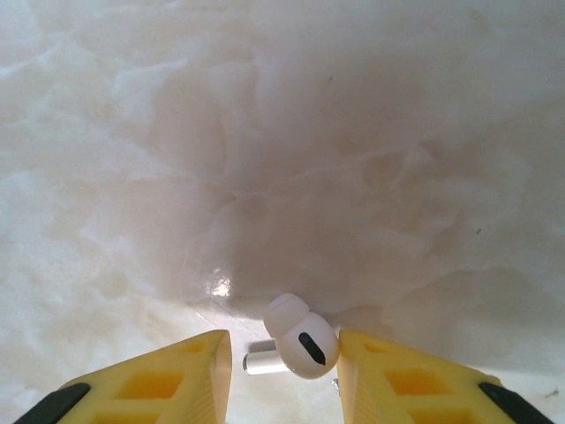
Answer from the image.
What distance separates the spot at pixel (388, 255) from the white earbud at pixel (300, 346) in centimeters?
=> ~3.2 centimeters.
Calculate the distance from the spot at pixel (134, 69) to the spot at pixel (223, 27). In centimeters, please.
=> ~2.6 centimeters.
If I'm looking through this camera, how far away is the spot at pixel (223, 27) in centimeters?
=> ~7.9 centimeters.
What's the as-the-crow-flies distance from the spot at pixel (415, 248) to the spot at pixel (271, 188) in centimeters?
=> ~3.9 centimeters.
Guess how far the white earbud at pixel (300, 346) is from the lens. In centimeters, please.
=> ~8.6 centimeters.
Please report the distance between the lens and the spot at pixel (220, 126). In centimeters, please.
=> ~8.6 centimeters.
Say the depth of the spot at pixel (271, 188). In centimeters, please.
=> ~8.9 centimeters.
